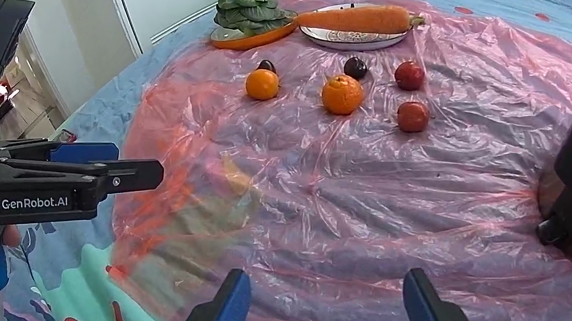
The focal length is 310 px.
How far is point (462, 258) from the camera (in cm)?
20.0
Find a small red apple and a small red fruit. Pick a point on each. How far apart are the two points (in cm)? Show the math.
Small red apple: pixel (410, 76), depth: about 32.9 cm
Small red fruit: pixel (412, 115), depth: about 28.4 cm
Gap in the image plane: about 6.0 cm
Depth gap = 32.9 - 28.4 = 4.5 cm
Distance = sqrt(gap in the image plane^2 + depth gap^2) = sqrt(6.0^2 + 4.5^2) = 7.5 cm
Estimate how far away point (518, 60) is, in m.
0.363
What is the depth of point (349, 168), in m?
0.272
